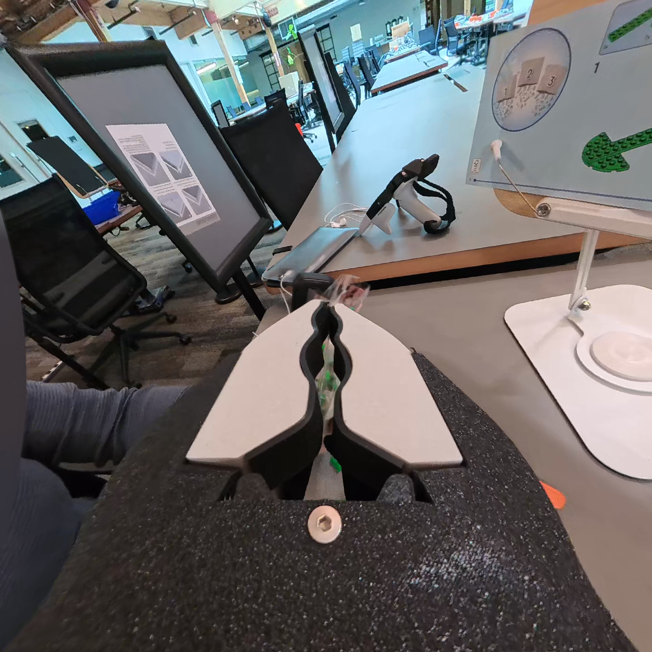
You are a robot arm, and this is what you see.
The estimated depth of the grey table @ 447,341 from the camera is 15.3 inches.
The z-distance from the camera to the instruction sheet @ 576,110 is 9.1 inches.
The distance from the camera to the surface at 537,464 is 10.2 inches.
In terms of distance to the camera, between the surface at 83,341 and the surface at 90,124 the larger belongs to the surface at 83,341.
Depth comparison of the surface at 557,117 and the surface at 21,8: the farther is the surface at 21,8.
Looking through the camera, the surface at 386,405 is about 3.0 inches away.
